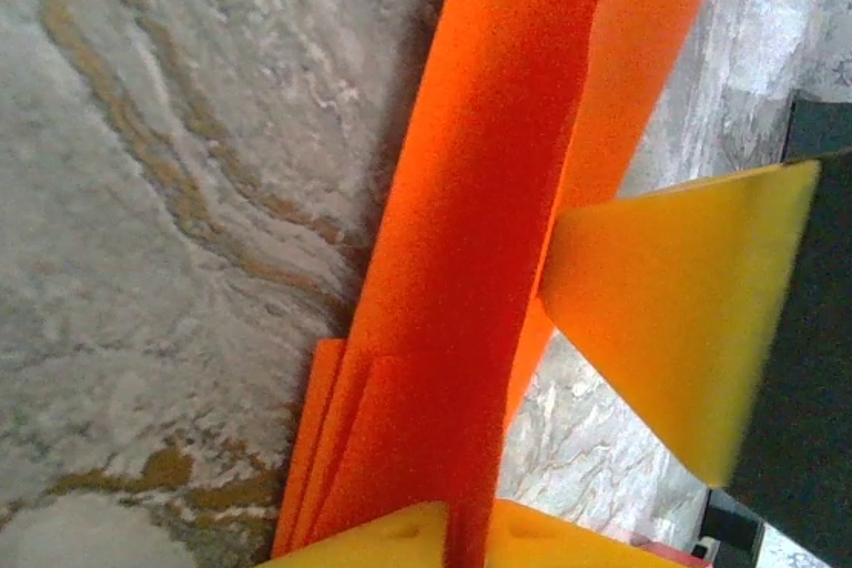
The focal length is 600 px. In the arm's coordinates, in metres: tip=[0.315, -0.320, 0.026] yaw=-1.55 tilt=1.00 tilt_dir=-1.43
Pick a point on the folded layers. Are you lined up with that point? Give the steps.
Folded layers: at (476, 244)
Where the gripper would land if it went straight down: (408, 509)
Offset right in the picture: about 0.006 m
Offset up in the picture: about 0.044 m
Picture right, in the arm's axes = (cos(yaw), sin(yaw)) = (cos(-1.55), sin(-1.55)) = (0.021, -1.000)
Picture up, in the arm's axes = (-sin(yaw), cos(yaw)) = (1.000, 0.021)
Move = offset right * picture right + offset up * picture up = 0.006 * (0.021, -1.000) + 0.044 * (1.000, 0.021) = (0.044, -0.005) m
New position = tip + move = (0.315, -0.320) + (0.044, -0.005) = (0.359, -0.325) m
Length of the move = sqrt(0.044^2 + (-0.005)^2) = 0.044 m
Lined up (within 0.02 m)? 0.044 >= 0.02, so no
